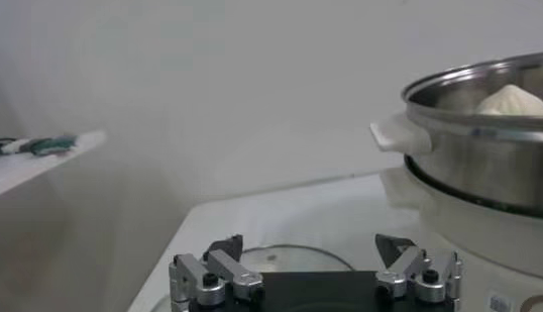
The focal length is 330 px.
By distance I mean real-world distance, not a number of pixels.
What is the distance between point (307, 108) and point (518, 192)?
471 mm

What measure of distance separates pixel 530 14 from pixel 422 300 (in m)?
0.678

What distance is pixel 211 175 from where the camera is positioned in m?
0.726

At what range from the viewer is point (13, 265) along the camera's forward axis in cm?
83.5

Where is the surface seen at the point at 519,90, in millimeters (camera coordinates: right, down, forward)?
(281, -74, 356)

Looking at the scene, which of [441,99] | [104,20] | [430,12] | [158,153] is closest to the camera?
[441,99]

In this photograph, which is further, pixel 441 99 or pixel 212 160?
pixel 212 160

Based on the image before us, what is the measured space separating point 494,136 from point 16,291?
1.080 m

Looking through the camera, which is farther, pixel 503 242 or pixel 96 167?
pixel 96 167

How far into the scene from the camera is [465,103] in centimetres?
40.4

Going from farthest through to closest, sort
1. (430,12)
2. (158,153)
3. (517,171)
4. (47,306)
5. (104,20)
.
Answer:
1. (47,306)
2. (158,153)
3. (104,20)
4. (430,12)
5. (517,171)

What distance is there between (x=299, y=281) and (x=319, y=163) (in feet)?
1.780

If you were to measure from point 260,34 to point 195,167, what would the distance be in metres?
0.304

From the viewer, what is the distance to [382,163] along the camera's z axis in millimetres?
693

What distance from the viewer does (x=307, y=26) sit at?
2.020ft

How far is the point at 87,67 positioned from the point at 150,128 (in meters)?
0.163

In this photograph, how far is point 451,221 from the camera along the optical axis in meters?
0.283

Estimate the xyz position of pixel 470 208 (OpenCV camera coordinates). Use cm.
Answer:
(16.0, 4.2, 25.4)

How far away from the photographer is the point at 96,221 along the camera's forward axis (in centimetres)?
78.2

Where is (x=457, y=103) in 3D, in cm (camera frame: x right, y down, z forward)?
(23.4, -6.6, 40.2)

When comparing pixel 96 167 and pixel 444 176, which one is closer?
pixel 444 176

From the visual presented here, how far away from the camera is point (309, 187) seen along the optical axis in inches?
27.67

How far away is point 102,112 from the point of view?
0.697 m
